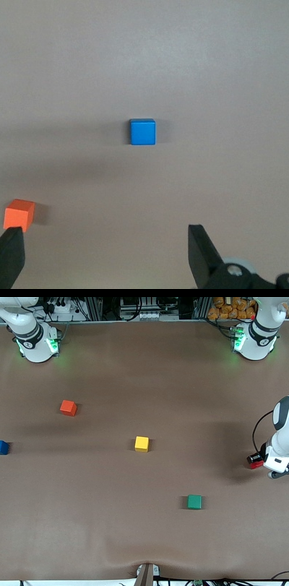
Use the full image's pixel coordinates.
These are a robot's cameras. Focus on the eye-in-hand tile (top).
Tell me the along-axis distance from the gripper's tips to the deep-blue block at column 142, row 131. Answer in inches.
16.1
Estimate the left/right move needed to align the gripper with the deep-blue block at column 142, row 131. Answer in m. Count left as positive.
-0.051
